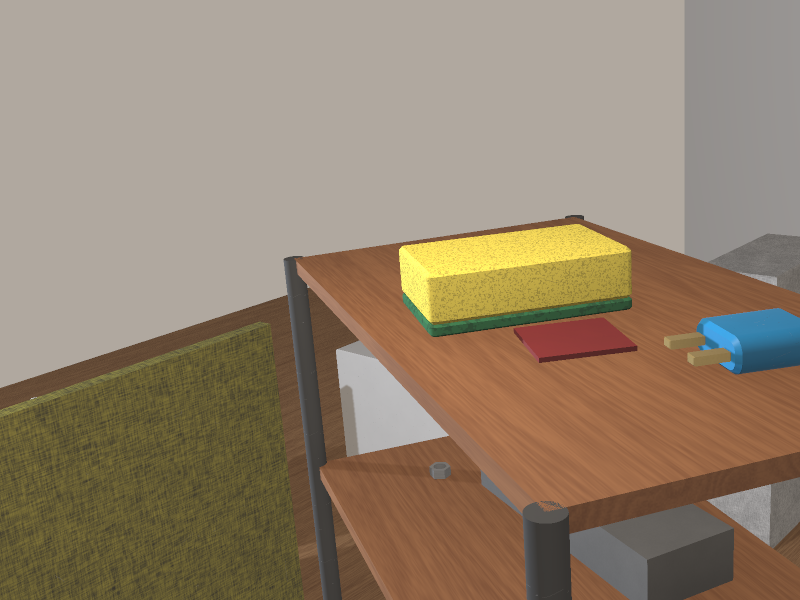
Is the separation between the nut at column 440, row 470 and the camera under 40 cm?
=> no
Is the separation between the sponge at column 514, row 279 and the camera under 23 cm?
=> no
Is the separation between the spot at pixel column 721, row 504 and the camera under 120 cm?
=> no
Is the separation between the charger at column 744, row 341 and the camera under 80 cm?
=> yes
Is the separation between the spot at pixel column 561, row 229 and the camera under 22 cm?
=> no
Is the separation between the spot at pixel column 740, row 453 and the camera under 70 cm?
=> yes
